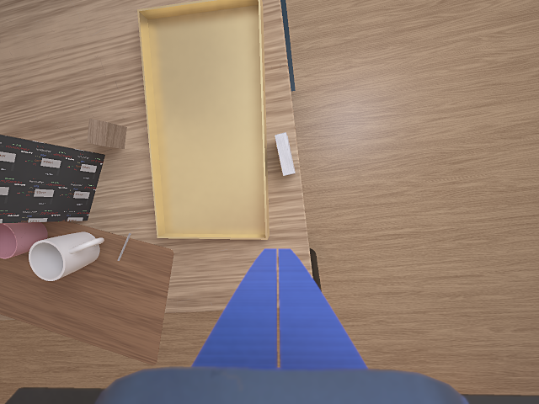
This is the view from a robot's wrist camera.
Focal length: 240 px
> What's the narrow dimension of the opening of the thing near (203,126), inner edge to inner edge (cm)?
19 cm
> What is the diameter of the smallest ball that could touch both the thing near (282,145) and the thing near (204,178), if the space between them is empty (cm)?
2 cm
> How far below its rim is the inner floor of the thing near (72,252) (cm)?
6 cm
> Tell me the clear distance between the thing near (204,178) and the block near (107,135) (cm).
6 cm
